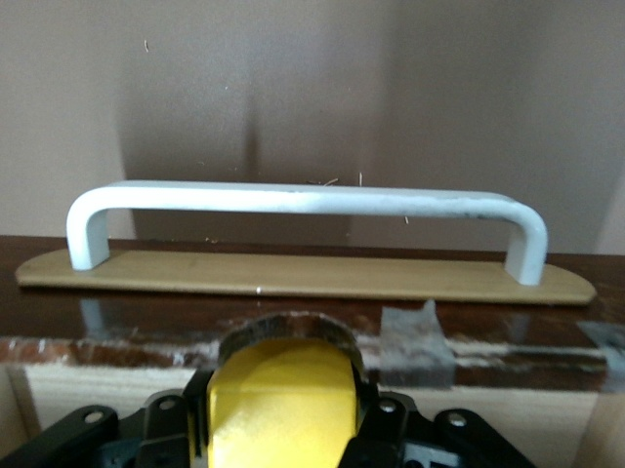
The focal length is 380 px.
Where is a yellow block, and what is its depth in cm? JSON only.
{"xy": [283, 395], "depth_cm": 11.8}
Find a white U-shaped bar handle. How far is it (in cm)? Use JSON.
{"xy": [88, 236], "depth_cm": 13.3}
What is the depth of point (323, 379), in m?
0.120
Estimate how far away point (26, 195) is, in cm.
28.9
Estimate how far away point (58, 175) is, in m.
0.282
